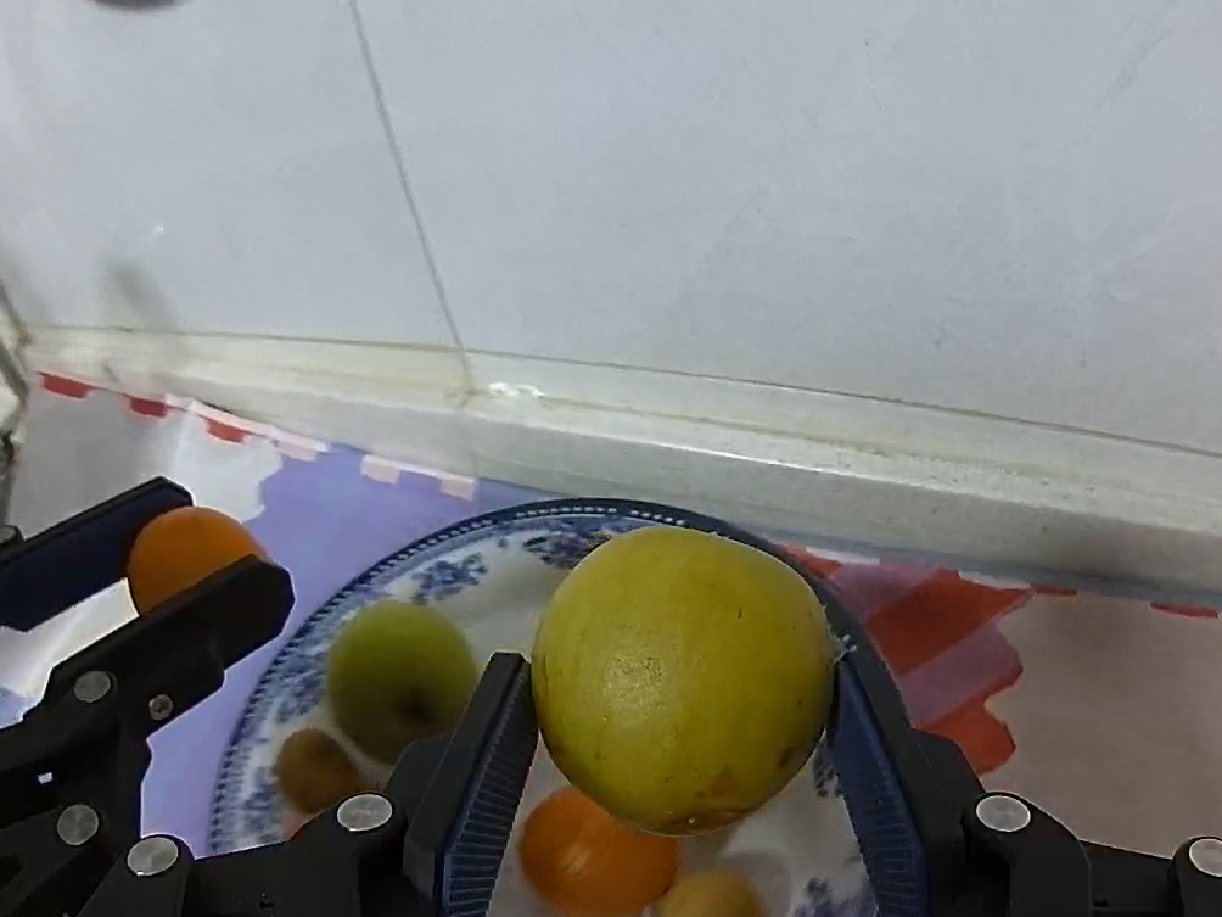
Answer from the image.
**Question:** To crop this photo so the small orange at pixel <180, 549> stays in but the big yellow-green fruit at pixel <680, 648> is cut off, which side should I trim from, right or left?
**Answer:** Right

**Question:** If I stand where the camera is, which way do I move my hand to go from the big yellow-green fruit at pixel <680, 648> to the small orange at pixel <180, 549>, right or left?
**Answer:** Left

